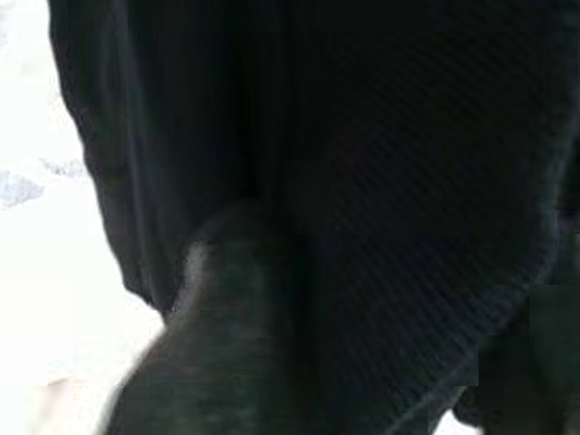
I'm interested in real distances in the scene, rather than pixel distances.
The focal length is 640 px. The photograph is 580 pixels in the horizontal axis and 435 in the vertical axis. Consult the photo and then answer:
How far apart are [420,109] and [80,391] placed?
73.1cm

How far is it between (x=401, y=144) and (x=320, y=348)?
0.02 meters

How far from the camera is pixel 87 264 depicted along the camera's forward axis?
2.612 ft

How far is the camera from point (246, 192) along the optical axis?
98mm

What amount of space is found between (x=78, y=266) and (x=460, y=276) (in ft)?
2.58

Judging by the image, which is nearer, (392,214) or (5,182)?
(392,214)

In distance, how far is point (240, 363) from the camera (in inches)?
2.39

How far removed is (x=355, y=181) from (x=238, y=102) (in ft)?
0.09

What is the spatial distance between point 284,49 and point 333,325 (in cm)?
3.5

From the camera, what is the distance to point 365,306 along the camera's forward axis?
6.8 cm

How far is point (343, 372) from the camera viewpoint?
0.07 m

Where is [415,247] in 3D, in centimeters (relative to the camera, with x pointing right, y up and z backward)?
(1.3, -0.3, -6.6)

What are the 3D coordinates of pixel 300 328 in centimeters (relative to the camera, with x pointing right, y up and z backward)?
(0.1, -1.2, -7.0)

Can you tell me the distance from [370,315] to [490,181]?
0.063 ft

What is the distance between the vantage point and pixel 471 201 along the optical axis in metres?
0.06

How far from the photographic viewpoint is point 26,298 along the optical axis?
30.62 inches

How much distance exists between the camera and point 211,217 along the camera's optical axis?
101 millimetres

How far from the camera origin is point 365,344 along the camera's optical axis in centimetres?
6.7

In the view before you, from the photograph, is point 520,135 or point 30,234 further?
point 30,234

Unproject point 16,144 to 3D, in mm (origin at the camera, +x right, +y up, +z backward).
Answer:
(-373, 99, -881)
